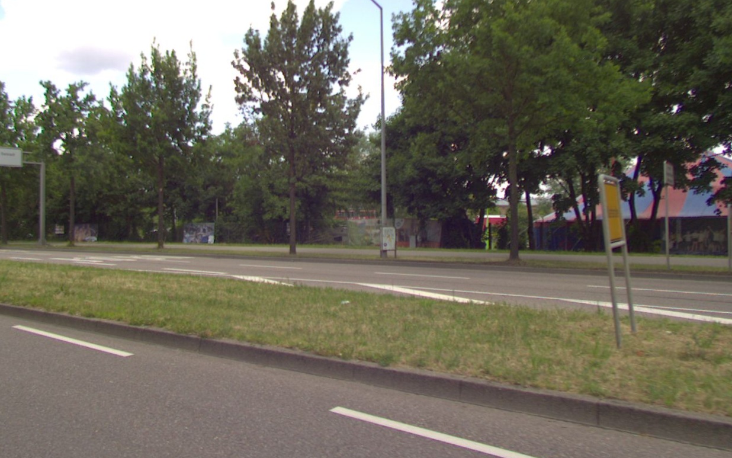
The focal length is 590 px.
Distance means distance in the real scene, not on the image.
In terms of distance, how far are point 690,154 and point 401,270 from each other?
51.6 feet

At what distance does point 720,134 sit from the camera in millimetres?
24518

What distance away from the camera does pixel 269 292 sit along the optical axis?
9332 millimetres

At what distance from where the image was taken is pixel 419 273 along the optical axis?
623 inches

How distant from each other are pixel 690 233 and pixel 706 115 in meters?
5.41

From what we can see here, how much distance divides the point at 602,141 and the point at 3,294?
73.4 ft

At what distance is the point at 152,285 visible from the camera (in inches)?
386

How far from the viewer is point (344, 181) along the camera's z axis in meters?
43.4

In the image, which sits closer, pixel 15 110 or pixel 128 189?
pixel 15 110

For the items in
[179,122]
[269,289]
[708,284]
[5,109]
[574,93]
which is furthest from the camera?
[5,109]

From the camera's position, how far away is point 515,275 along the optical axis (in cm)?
1542

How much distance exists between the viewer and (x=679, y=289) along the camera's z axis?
12.3 metres

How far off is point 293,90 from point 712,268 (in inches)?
629

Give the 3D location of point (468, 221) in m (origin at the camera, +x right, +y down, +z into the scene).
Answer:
(5.84, -0.44, 35.01)

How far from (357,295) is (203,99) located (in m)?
23.2

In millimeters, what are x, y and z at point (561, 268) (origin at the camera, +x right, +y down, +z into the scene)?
(5492, 1063, 17544)

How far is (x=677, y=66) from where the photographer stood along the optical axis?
25360mm

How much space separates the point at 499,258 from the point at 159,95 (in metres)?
21.6

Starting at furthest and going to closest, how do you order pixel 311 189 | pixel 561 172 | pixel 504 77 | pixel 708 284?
pixel 311 189
pixel 561 172
pixel 504 77
pixel 708 284

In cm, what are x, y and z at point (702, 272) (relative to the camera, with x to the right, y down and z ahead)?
(824, 102, 1564)

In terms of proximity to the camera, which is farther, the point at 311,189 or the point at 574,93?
the point at 311,189

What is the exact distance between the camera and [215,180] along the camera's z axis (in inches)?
1828

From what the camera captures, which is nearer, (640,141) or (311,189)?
(640,141)
